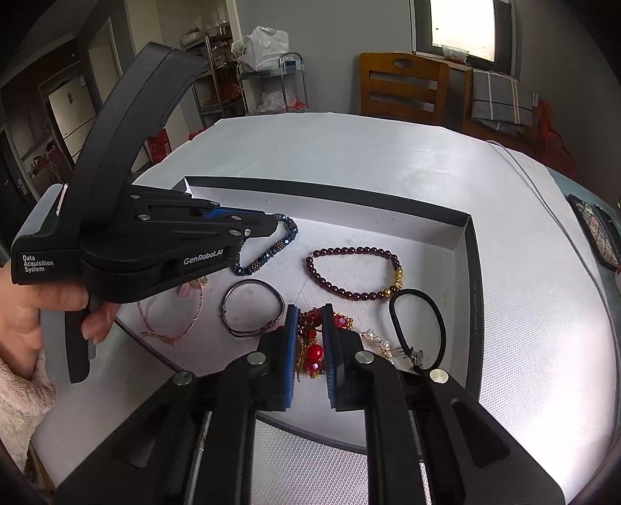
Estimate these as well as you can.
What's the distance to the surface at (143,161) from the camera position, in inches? 98.2in, roughly.
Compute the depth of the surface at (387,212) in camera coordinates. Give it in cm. It's 18.6cm away.
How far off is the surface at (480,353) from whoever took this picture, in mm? Depth: 90mm.
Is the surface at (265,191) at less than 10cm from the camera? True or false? false
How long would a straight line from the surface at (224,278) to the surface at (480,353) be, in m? About 0.187m.
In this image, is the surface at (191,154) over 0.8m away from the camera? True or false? false
